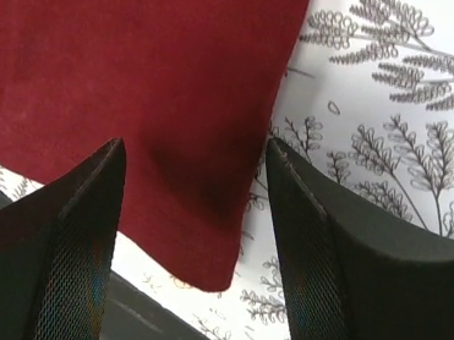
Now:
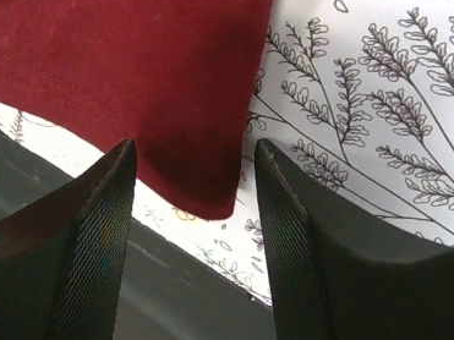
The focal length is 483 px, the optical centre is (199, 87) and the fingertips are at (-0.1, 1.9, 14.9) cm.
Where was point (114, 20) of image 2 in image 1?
[128, 105]
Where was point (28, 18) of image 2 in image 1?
[46, 97]
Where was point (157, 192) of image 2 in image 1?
[155, 259]
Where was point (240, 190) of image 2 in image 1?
[238, 263]
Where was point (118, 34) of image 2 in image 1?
[131, 119]
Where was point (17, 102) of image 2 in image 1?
[29, 171]
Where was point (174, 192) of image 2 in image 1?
[172, 258]
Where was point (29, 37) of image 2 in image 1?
[46, 114]
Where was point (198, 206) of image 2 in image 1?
[196, 274]
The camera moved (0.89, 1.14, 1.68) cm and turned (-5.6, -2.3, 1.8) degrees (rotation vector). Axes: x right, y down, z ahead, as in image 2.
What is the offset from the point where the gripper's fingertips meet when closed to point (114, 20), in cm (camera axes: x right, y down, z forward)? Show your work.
In image 1: (128, 105)
Lens distortion: small
Without the rotation = (128, 105) rotated by (5.6, 2.3, -1.8) degrees = (148, 60)
Disparity in y = 60 − 20 = 40 px
Pixels from centre = 60 − 87 = -27 px
Depth = (focal length × move down − pixels from centre × move ahead) / disparity = (483 × 1.14 − (-27) × 1.68) / 40 = (550.62 − (-45.36)) / 40 = 595.98 / 40 = 14.9 cm
Right of the camera = (x − centre x) × depth / focal length = (114 − 199) × 14.9 / 483 = -2.6 cm
Down from the camera = (y − centre y) × depth / focal length = (20 − 87) × 14.9 / 483 = -2.1 cm
Offset = (right, down, depth) − fingertips = (-2.6, -2.1, 14.9) − (-0.1, 1.9, 14.9) = (-2.5, -4.0, 0.0) cm
Is that point where the fingertips would close? no
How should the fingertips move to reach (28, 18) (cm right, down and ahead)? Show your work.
In image 1: (46, 97)
Lens distortion: small
Without the rotation = (46, 97) rotated by (5.6, 2.3, -1.8) degrees = (66, 54)
Disparity in x = 66 − 28 = 38 px
Pixels from centre = 66 − 199 = -133 px
Depth = (focal length × move right − pixels from centre × move ahead) / disparity = (483 × 0.89 − (-133) × 1.68) / 38 = (429.87 − (-223.44)) / 38 = 653.31 / 38 = 17.2 cm
Right of the camera = (x − centre x) × depth / focal length = (28 − 199) × 17.2 / 483 = -6.1 cm
Down from the camera = (y − centre y) × depth / focal length = (18 − 87) × 17.2 / 483 = -2.5 cm
Offset = (right, down, depth) − fingertips = (-6.1, -2.5, 17.2) − (-0.1, 1.9, 14.9) = (-6.0, -4.4, 2.3) cm
Is that point where the fingertips would close? no
